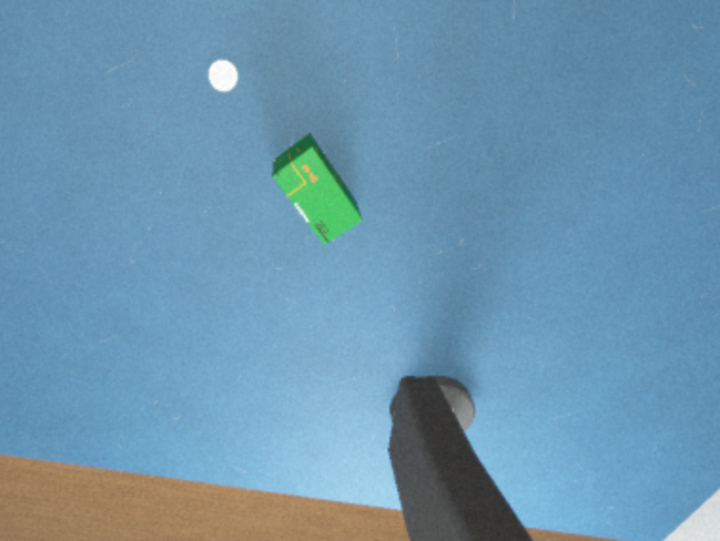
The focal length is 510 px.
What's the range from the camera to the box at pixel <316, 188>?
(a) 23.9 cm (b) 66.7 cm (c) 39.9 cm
(c) 39.9 cm
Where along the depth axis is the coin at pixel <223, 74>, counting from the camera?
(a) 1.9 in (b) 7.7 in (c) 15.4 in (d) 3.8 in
(c) 15.4 in
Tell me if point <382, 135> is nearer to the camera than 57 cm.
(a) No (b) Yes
(b) Yes
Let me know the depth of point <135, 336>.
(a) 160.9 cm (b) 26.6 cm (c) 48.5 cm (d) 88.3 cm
(c) 48.5 cm
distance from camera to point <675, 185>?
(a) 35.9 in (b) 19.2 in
(b) 19.2 in
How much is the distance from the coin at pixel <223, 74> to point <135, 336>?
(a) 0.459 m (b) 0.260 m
(b) 0.260 m
